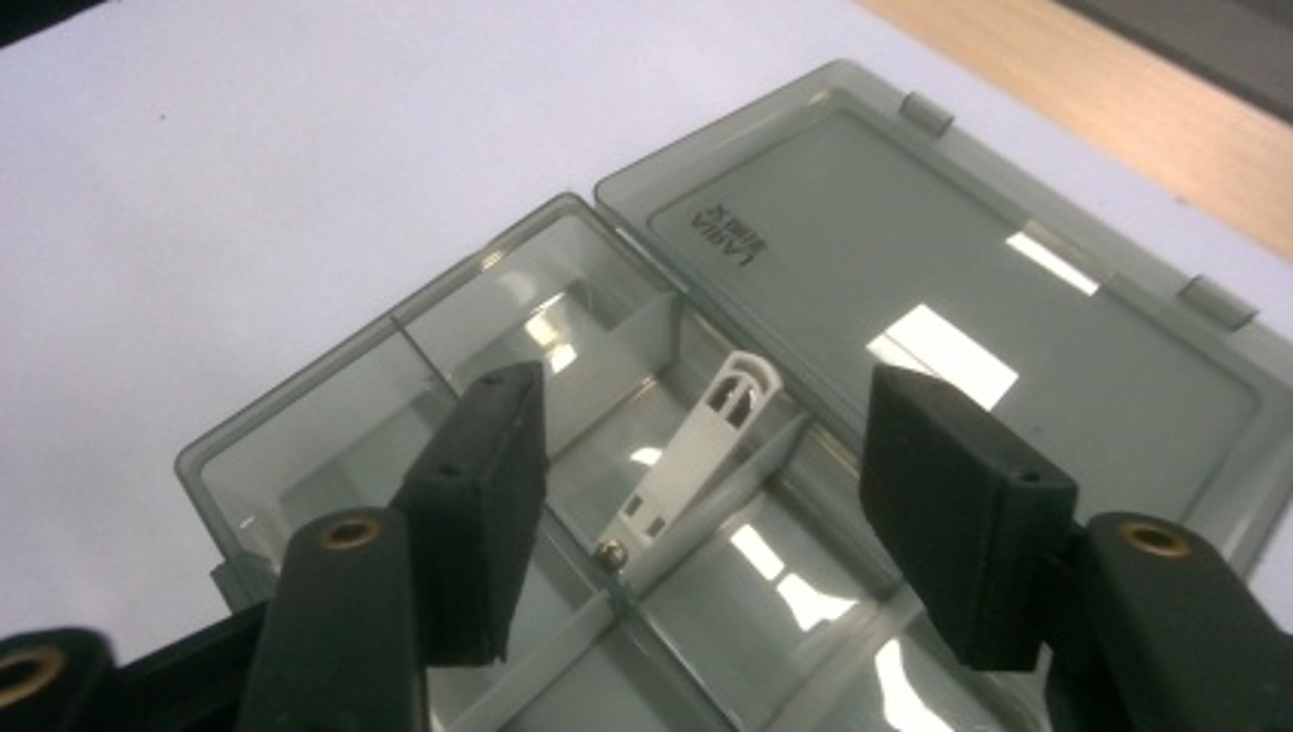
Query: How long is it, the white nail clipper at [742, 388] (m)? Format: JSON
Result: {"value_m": 0.068}
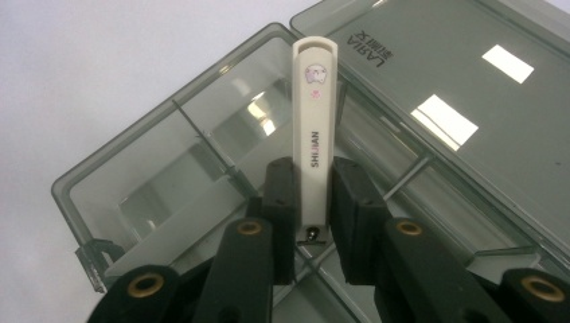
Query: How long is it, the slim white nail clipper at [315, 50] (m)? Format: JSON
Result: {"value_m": 0.062}
